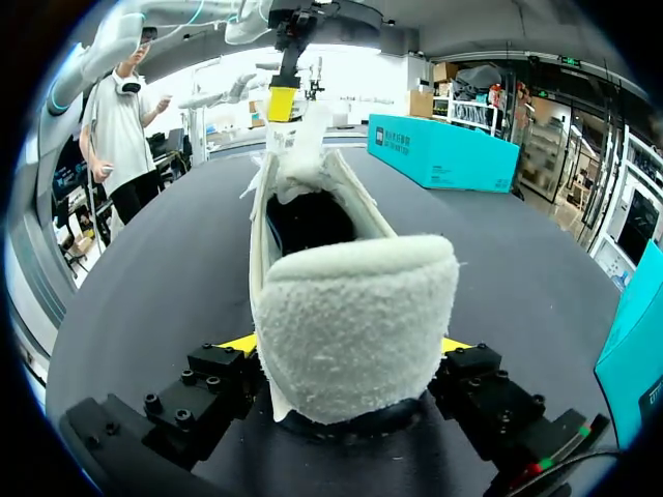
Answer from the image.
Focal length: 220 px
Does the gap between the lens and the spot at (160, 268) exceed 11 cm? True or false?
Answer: true
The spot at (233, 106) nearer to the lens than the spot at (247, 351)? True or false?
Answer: false
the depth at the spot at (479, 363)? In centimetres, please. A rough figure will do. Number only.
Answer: 6
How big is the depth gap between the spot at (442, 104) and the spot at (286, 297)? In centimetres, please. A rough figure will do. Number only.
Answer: 324
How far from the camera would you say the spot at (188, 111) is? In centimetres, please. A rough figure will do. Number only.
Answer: 121
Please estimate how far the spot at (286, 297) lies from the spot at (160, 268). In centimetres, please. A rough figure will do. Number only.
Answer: 26
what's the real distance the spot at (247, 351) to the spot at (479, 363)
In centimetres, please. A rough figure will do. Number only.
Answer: 9
